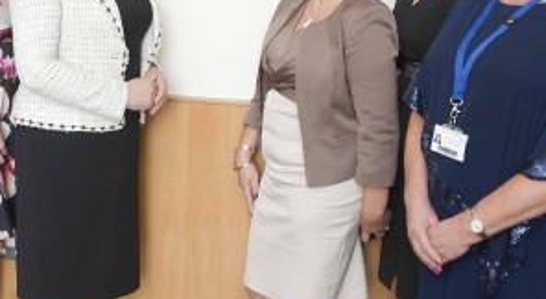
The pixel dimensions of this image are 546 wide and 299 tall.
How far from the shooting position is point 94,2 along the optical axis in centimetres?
216

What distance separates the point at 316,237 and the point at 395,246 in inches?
9.3

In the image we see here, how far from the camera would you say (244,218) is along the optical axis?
8.94 ft

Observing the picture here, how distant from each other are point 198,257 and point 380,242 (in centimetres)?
64

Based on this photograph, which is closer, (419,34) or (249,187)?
(419,34)

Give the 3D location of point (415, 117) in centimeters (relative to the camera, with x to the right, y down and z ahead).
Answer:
(36, -8, 202)

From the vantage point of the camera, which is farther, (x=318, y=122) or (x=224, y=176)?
(x=224, y=176)

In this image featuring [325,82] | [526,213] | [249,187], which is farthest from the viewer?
[249,187]

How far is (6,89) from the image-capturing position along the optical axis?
2.31 metres

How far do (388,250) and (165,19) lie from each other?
106 centimetres

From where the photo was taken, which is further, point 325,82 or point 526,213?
point 325,82

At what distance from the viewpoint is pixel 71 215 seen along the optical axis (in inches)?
89.3

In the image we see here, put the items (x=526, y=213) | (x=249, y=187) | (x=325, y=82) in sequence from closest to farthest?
(x=526, y=213), (x=325, y=82), (x=249, y=187)

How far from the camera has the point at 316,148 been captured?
87.3 inches

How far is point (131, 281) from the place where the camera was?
2.49 metres

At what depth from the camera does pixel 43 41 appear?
208 cm

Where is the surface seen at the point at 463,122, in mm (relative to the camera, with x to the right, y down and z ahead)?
(422, -61, 1787)

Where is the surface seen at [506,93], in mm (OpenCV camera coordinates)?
(490, -120, 1702)

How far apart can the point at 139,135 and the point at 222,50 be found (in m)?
0.43

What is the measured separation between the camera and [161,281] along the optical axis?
2811 mm

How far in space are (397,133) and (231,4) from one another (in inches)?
31.4

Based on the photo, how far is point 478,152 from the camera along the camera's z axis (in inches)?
70.0

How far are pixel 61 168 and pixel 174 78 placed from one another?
62cm
